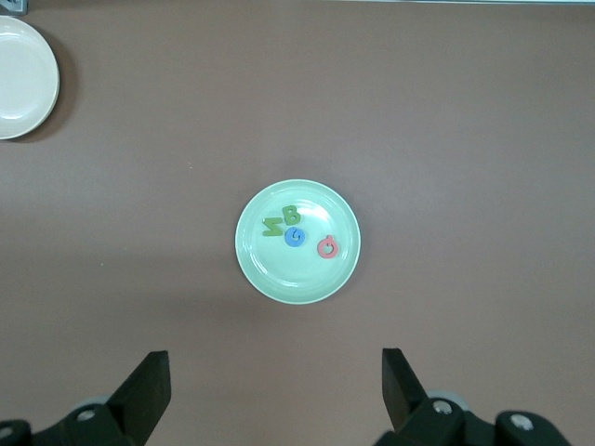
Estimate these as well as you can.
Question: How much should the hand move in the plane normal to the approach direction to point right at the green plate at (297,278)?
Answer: 1.2 centimeters to the right / 7.7 centimeters down

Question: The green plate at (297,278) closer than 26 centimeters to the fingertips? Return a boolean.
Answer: false

